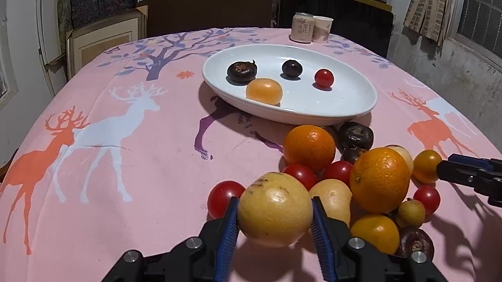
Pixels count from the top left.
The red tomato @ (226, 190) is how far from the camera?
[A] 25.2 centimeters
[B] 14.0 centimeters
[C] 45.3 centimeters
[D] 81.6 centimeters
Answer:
B
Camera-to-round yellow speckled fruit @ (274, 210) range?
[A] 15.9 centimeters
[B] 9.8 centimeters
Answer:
B
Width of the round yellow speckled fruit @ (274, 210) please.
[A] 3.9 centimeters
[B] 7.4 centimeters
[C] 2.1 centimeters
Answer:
A
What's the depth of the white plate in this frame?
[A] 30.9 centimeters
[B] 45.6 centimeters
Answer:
A
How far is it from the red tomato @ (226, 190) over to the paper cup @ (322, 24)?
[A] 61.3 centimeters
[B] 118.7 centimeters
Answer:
A
